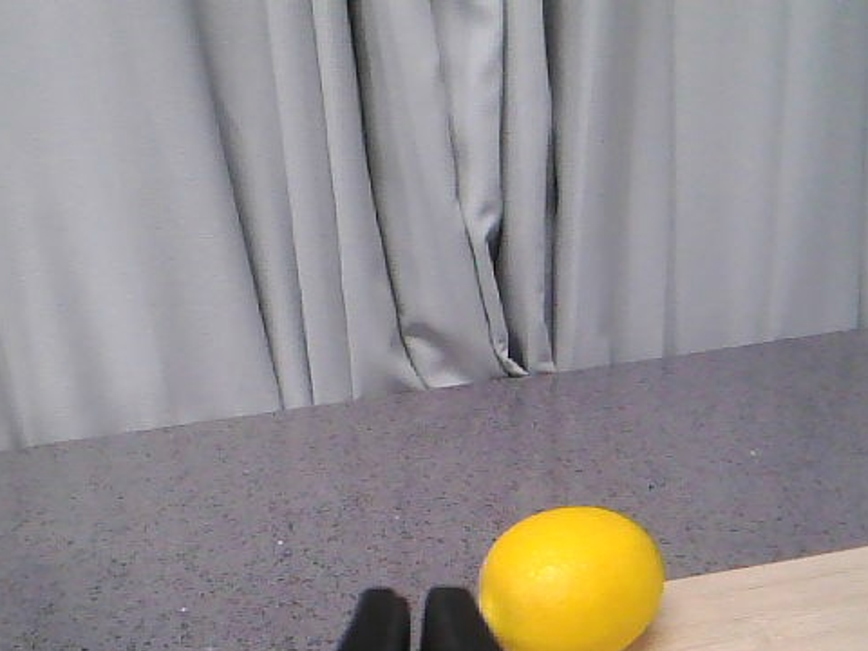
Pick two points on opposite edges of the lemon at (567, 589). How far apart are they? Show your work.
Physical size ≈ 7.6 cm
Opposite edges: (480, 589), (662, 589)
Size in the image = 662 - 480 = 182 px
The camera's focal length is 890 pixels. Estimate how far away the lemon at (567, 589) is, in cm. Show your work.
Distance from the camera = focal length × physical size / size in the image = 890 × 7.6 / 182 = 37.2 cm
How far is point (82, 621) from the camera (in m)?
0.469
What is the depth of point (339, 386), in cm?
71.7
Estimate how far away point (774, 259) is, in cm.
77.3
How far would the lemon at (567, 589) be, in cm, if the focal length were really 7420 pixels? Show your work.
Distance from the camera = focal length × physical size / size in the image = 7420 × 7.6 / 182 = 309.8 cm
